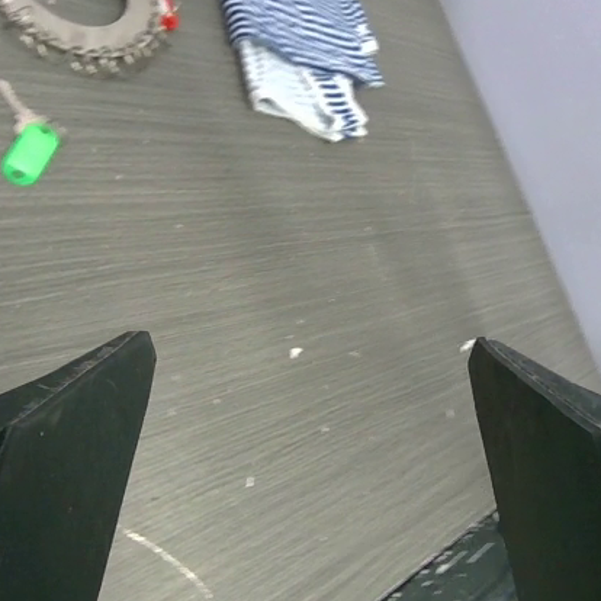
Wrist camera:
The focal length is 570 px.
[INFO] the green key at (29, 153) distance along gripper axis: 211 millimetres.
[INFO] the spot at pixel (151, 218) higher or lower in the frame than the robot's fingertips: Higher.
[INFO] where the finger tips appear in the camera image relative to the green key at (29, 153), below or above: Below.
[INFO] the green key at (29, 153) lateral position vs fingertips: Left: 184 millimetres.
